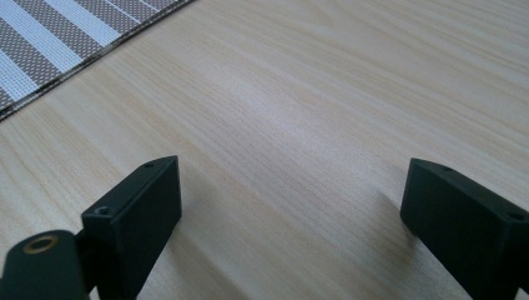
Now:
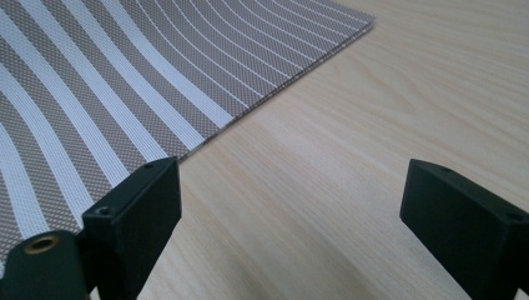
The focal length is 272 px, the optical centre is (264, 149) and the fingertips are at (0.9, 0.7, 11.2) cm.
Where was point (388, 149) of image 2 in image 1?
[299, 61]
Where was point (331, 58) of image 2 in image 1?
out of view
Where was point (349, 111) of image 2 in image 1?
[260, 25]
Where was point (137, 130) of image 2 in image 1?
out of view
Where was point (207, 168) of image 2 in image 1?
[87, 92]
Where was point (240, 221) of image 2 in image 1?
[123, 148]
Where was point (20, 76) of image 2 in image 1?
out of view
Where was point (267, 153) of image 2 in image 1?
[162, 72]
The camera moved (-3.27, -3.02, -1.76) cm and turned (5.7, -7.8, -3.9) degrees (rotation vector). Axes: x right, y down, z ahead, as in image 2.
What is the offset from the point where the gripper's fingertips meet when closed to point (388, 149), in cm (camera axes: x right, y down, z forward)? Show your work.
In image 1: (299, 61)
Lens distortion: small
Corrected for the turn = (299, 61) rotated by (-5.7, 7.8, 3.9) degrees = (341, 92)
Disparity in y = 92 - 149 = -57 px
Pixels from centre = 92 - 149 = -57 px
Depth = (focal length · move down - pixels from centre · move ahead) / disparity = (272 · (-3.02) - (-57) · (-1.76)) / (-57) = (-821.44 - 100.32) / (-57) = -921.76 / (-57) = 16.2 cm
Right of the camera = (x - centre x) · depth / focal length = (388 - 264) · 16.2 / 272 = 7.4 cm
Down from the camera = (y - centre y) · depth / focal length = (149 - 149) · 16.2 / 272 = 0.0 cm
Offset = (right, down, depth) - fingertips = (7.4, 0.0, 16.2) - (0.9, 0.7, 11.2) = (6.5, -0.7, 5.0) cm
Between the fingers? no
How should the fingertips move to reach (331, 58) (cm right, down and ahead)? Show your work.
In image 1: out of view, so can't triangulate
Estimated depth ≈ 21.1 cm
Right of the camera = (x - centre x) · depth / focal length = (331 - 264) · 21.1 / 272 = 5.2 cm
Down from the camera = (y - centre y) · depth / focal length = (58 - 149) · 21.1 / 272 = -7.1 cm
Offset = (right, down, depth) - fingertips = (5.2, -7.1, 21.1) - (0.9, 0.7, 11.2) = (4.3, -7.8, 9.9) cm
Between the fingers? no
